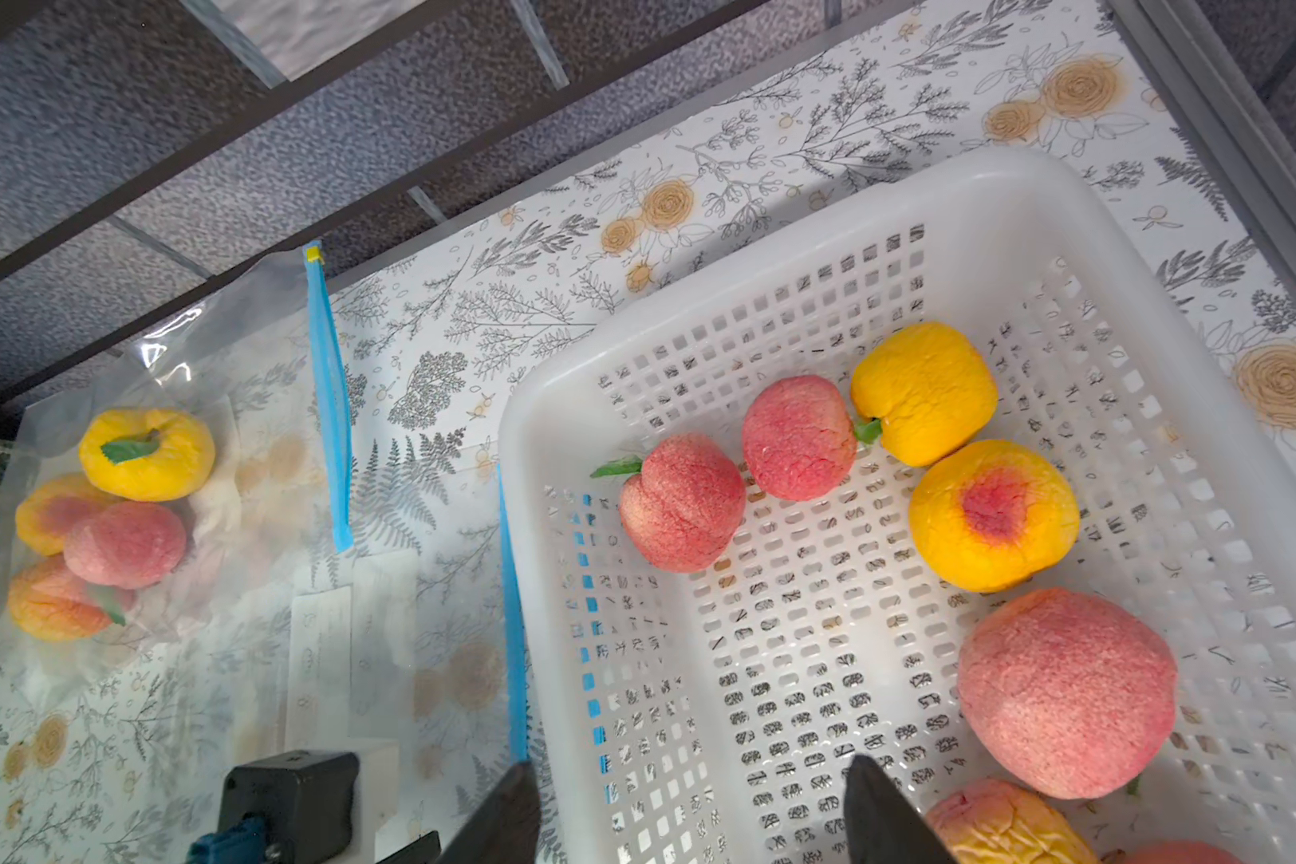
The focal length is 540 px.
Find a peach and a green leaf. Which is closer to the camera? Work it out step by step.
Peach: pixel (1069, 672), depth ≈ 19.9 cm
Green leaf: pixel (623, 467), depth ≈ 29.2 cm
Compare the depths: 19.9 < 29.2
Closer to the camera: peach
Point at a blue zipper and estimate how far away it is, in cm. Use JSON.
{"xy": [320, 310], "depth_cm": 43.1}
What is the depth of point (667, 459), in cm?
27.6
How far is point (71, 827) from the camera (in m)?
0.413
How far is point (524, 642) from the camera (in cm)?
34.6
